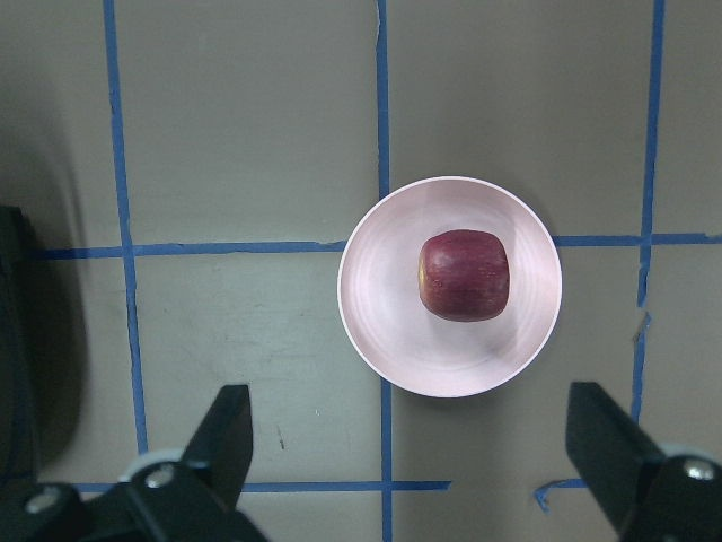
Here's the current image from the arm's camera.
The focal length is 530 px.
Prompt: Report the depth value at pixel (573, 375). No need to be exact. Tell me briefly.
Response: It's about 0.50 meters away.

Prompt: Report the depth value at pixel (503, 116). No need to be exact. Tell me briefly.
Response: It's about 0.47 meters away.

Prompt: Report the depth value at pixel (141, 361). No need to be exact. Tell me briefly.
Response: It's about 0.51 meters away.

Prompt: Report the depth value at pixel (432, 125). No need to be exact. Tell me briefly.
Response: It's about 0.47 meters away.

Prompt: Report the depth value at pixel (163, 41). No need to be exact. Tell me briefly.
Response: It's about 0.47 meters away.

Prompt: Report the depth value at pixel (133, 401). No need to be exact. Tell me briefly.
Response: It's about 0.51 meters away.

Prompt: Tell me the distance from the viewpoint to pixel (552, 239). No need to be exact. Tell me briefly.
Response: 0.48 meters or so.

